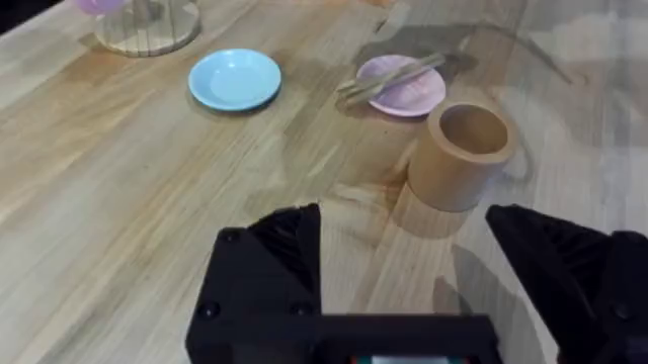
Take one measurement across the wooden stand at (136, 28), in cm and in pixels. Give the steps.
Real size ≈ 9.8 cm
Edge pixels: (95, 28), (199, 28)
Size in the image = 199 - 95 = 104 px
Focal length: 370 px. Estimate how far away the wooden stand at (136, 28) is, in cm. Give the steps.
Depth = focal length · real size / size in the image = 370 · 9.8 / 104 = 34.9 cm
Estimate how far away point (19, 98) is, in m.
0.310
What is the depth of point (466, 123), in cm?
26.2
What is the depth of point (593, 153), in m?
0.309
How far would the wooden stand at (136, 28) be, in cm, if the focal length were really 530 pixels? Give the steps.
Depth = focal length · real size / size in the image = 530 · 9.8 / 104 = 49.9 cm
